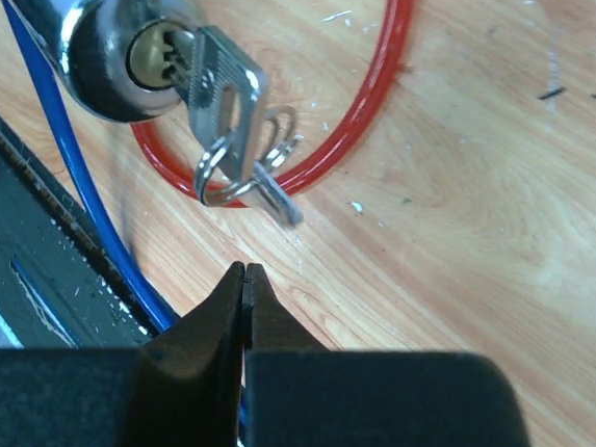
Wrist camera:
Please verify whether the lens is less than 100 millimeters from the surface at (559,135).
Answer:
no
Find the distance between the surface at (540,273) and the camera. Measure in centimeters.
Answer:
21.0
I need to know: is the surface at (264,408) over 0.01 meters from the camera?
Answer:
yes
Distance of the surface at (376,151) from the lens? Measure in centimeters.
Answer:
23.5
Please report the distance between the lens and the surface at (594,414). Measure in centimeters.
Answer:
20.7
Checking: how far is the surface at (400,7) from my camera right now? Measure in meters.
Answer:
0.213
